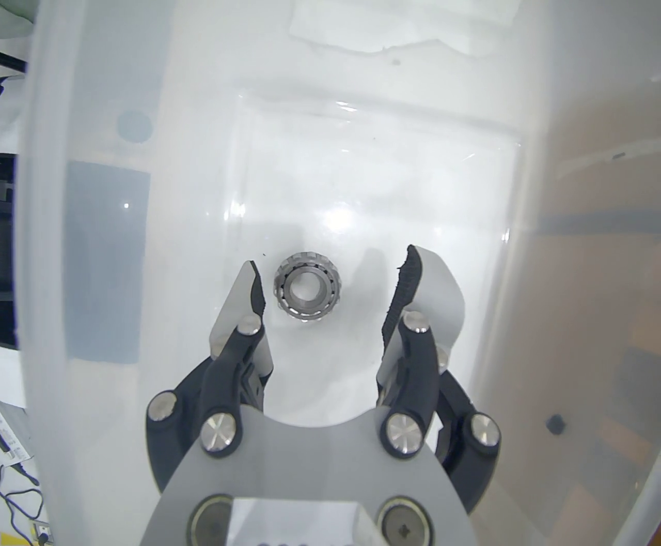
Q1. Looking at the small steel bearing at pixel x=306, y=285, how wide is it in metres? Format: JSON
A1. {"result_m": 0.035}

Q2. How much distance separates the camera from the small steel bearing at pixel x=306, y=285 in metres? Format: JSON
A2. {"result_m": 0.137}

